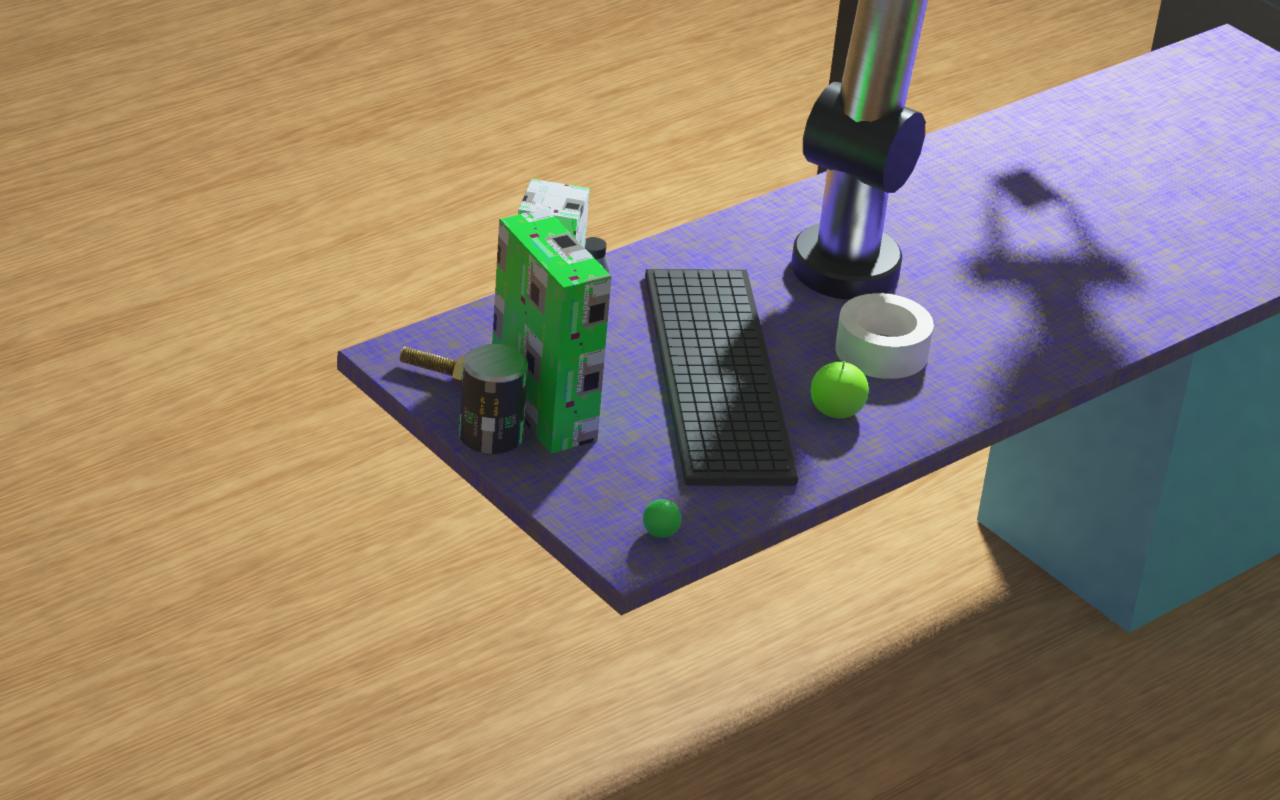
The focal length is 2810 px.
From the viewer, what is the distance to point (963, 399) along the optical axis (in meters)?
3.394

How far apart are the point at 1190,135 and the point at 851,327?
808 mm

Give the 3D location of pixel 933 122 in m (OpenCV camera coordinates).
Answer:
(0.566, -0.535, 5.420)

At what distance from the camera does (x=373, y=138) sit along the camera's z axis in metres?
5.209

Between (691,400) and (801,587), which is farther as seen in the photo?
(801,587)

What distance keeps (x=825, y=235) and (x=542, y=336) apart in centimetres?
51.8

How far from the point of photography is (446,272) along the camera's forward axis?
4.861 metres

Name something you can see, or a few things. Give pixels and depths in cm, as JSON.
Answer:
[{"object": "ball", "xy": [662, 518], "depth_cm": 310.2}]

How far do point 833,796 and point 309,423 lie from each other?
1119 millimetres

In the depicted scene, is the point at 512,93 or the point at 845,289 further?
the point at 512,93

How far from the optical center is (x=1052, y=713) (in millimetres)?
4048

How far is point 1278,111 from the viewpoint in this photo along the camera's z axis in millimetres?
4041

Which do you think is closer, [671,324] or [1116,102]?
[671,324]

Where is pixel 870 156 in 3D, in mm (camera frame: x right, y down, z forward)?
(281, -297, 3434)

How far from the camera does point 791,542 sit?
170.23 inches

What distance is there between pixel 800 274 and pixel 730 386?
0.279m

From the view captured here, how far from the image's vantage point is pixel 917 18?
3386mm

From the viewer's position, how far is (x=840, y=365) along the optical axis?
3.321 metres
